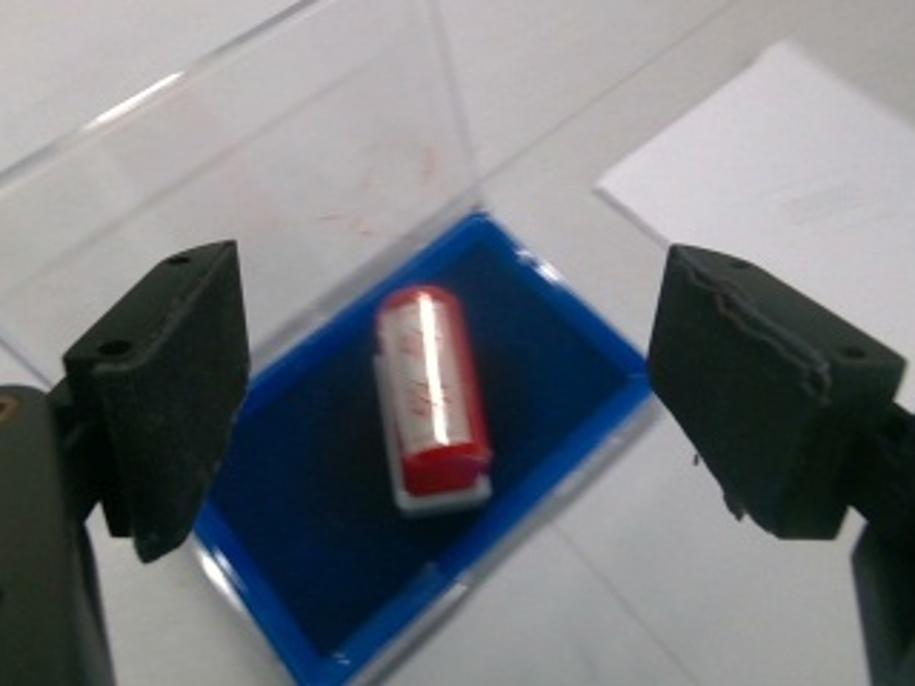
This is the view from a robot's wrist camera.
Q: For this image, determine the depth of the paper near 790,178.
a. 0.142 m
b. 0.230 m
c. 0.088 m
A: b
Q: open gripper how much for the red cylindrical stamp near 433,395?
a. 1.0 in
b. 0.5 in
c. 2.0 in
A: a
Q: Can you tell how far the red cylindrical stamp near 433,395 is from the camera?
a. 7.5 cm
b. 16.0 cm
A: b
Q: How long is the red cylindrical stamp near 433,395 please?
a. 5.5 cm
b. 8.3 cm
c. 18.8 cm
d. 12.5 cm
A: a
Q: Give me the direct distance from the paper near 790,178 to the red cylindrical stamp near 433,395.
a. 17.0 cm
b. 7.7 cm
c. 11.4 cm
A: a
